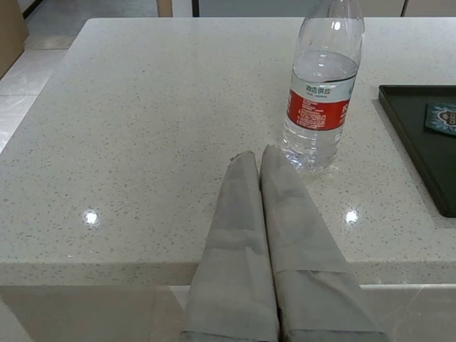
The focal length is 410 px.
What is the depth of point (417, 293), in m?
1.244
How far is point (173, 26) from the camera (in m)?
0.748
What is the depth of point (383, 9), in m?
1.773
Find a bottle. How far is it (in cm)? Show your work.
Pixel: (327, 62)
Endpoints: (294, 59), (357, 69)
Apparent size = sqrt((357 - 294)^2 + (69 - 59)^2) = 64 px
Physical size ≈ 6.2 cm
Depth = focal length * physical size / apparent size = 410 * 6.2 / 64 = 39.7 cm
